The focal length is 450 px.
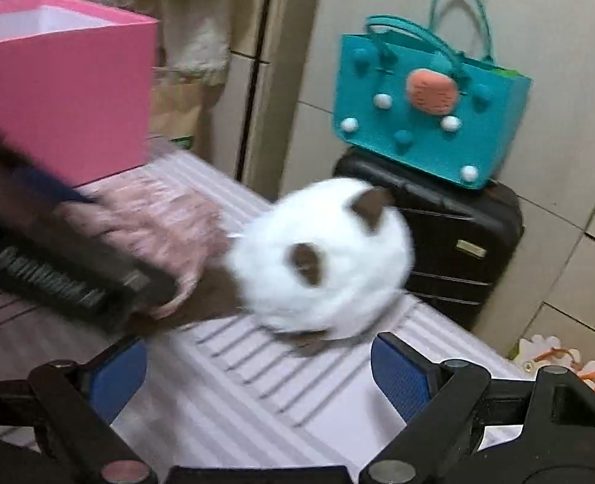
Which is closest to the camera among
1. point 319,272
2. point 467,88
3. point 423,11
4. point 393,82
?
point 319,272

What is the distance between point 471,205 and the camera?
0.717 metres

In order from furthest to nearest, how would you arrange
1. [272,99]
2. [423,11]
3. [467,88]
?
[272,99] > [423,11] > [467,88]

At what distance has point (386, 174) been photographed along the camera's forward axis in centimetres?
75.7

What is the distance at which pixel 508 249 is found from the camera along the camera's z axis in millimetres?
699

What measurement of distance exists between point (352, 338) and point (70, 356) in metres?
0.139

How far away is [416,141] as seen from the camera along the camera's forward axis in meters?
0.733

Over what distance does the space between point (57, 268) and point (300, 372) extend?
12.8cm

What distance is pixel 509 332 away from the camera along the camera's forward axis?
980 millimetres

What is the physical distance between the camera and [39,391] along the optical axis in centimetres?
7.7

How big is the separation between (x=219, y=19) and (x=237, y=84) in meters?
0.202

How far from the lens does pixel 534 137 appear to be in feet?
2.588

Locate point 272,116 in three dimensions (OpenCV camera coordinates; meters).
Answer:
(-0.067, -0.358, 1.256)

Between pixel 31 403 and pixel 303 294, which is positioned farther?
pixel 303 294

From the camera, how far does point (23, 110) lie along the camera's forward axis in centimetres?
22.1

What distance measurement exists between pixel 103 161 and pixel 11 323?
0.485ft

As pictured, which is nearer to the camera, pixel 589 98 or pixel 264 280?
pixel 264 280

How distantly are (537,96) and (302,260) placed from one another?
0.786 m

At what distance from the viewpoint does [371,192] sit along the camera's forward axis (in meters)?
0.198

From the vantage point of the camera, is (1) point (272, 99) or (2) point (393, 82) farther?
(1) point (272, 99)

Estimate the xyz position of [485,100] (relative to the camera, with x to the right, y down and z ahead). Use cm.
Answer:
(29.7, -21.9, 64.2)

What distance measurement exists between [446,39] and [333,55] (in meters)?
0.258

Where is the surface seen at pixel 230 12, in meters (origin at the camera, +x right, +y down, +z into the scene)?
(-0.177, -0.643, 1.141)
